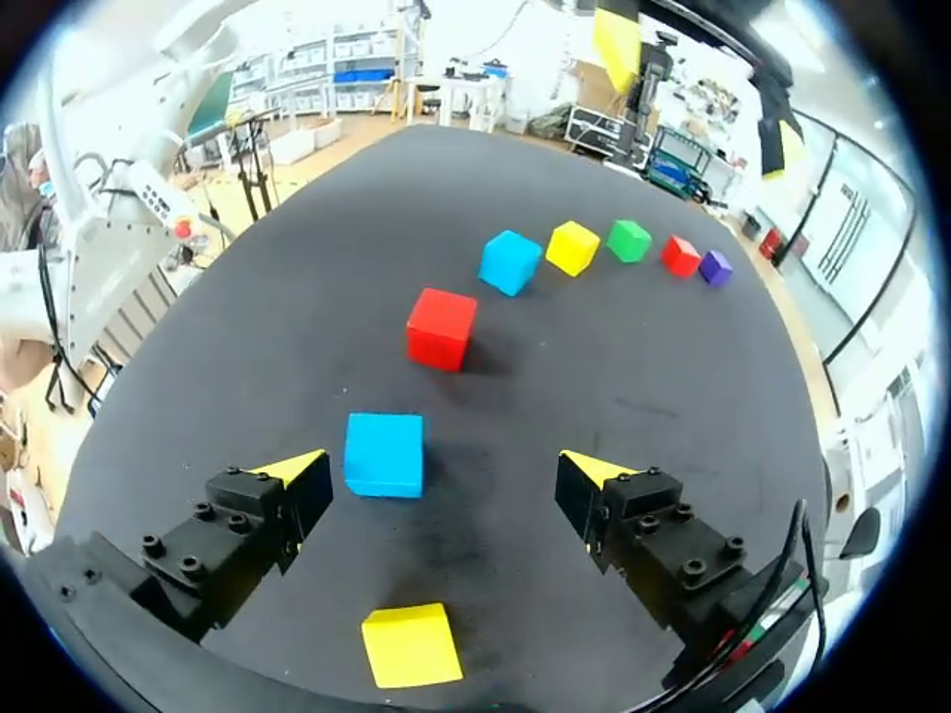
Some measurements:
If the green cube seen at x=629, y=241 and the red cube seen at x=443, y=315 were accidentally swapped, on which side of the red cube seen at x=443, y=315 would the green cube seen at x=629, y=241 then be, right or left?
left

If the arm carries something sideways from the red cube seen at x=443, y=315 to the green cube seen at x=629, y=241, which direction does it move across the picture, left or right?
right

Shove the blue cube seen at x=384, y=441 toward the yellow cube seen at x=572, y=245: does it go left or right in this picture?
right

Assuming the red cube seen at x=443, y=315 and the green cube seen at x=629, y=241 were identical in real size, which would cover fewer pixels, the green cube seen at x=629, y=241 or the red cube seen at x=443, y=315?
the green cube

